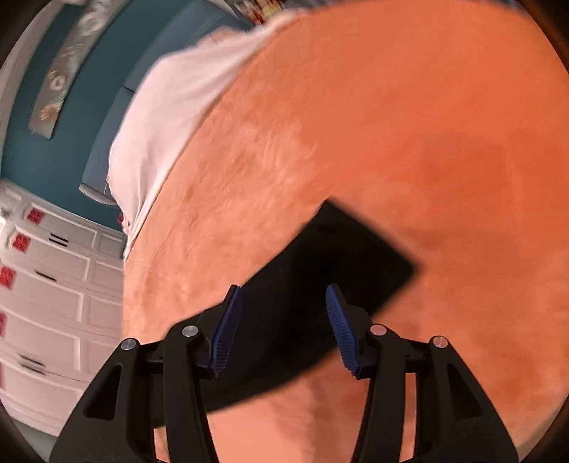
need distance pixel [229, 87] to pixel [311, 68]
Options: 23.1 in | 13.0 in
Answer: 23.1 in
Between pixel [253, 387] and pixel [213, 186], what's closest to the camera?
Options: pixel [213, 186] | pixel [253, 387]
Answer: pixel [253, 387]
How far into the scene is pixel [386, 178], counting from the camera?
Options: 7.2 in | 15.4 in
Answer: 7.2 in
